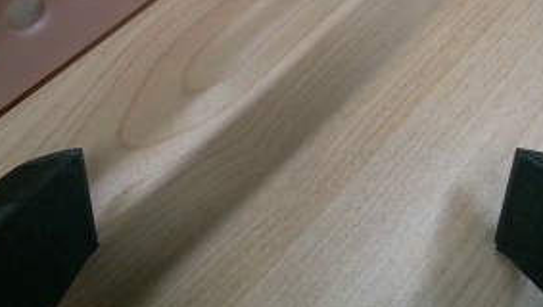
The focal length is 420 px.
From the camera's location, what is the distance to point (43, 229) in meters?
0.068

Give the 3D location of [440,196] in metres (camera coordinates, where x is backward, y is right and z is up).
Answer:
(-0.100, 0.040, -0.010)

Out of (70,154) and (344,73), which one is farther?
(344,73)

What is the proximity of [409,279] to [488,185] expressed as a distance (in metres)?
0.031

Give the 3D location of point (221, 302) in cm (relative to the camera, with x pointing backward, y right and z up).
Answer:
(-8.9, -1.1, -3.2)

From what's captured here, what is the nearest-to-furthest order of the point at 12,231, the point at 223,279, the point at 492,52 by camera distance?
1. the point at 12,231
2. the point at 223,279
3. the point at 492,52

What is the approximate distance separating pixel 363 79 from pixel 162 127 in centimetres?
5.4

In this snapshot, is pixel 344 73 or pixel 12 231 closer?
pixel 12 231

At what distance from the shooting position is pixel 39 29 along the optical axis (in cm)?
9.3

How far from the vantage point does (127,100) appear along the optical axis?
0.106 m

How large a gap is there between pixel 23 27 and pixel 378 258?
94 mm

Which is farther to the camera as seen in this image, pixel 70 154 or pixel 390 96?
pixel 390 96

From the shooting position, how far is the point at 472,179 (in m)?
0.102

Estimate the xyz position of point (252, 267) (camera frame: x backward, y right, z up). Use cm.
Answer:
(-9.2, -0.4, -2.6)

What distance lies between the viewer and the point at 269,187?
0.326 feet

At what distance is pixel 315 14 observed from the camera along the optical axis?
11.8cm

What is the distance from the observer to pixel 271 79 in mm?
110

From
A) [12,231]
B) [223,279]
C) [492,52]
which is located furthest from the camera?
[492,52]

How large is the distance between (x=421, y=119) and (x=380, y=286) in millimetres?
43

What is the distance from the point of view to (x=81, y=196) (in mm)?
79

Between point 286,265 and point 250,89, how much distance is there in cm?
4.6

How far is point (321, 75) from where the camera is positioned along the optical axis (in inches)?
4.36

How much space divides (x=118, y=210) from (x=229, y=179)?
0.089ft
